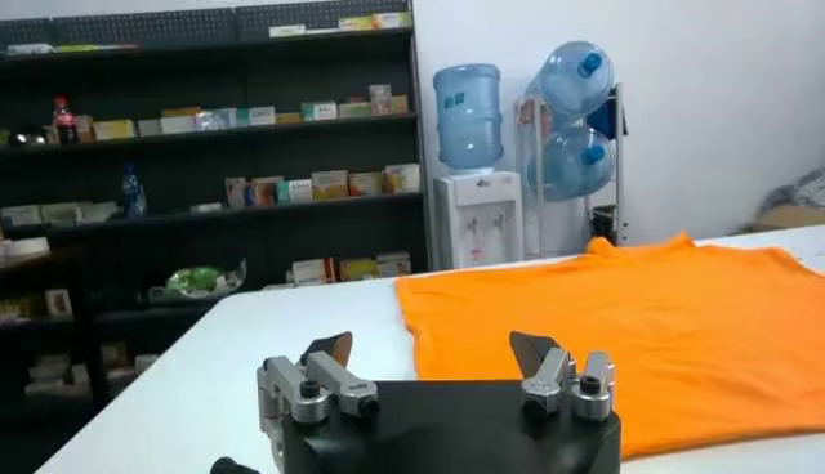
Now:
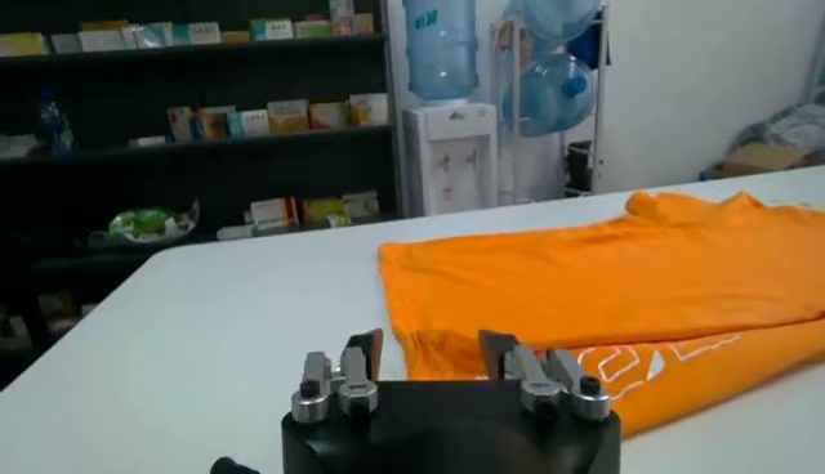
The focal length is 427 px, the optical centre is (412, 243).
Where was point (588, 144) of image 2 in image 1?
[612, 208]
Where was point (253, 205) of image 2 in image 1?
[295, 265]
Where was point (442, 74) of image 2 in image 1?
[470, 146]
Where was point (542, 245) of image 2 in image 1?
[548, 291]
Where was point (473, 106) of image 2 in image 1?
[499, 174]
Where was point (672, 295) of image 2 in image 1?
[654, 329]
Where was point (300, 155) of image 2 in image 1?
[340, 219]
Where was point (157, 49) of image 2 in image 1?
[222, 130]
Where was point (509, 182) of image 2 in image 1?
[536, 244]
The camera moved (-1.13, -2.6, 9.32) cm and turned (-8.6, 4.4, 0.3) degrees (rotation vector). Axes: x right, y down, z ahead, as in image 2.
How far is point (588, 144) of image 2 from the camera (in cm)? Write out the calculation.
Match in image 1: (612, 208)
Lens distortion: small
Without the rotation = (612, 208) rotated by (8.6, -4.4, -0.3) degrees = (577, 143)
Parallax in x = 577 - 588 = -11 px
Pixels from centre = 577 - 412 = 165 px
Depth = (focal length * move right - pixels from centre * move ahead) / parallax = (427 * (-1.13) - 165 * 9.32) / (-11) = (-482.51 - 1537.8) / (-11) = -2020.31 / (-11) = 183.7 cm
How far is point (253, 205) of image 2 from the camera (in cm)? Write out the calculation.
Match in image 1: (295, 265)
Lens distortion: small
Without the rotation = (295, 265) rotated by (8.6, -4.4, -0.3) degrees = (258, 201)
Parallax in x = 258 - 253 = 5 px, too small to triangulate
Depth ≈ 170.4 cm
